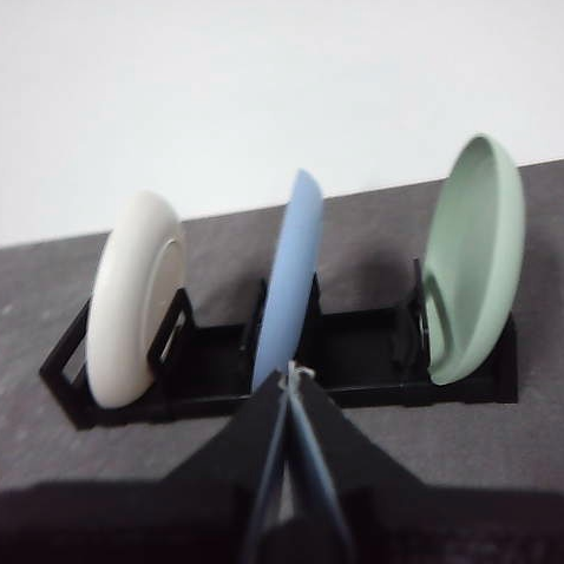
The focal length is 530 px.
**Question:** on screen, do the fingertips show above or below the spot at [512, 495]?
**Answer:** Above

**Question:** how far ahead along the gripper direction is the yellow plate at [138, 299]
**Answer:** 0.265m

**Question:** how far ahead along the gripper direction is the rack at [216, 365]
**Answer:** 0.352m

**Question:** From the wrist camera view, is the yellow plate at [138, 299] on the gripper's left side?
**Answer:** Yes

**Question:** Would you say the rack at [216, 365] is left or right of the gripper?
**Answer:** Left

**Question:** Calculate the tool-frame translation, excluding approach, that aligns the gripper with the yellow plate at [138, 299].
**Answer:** 0.121m left, 0.092m down

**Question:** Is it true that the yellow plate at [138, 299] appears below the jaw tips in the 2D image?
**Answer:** No

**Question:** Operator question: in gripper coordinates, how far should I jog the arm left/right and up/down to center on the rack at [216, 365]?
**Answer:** 0.078m left, 0.202m down

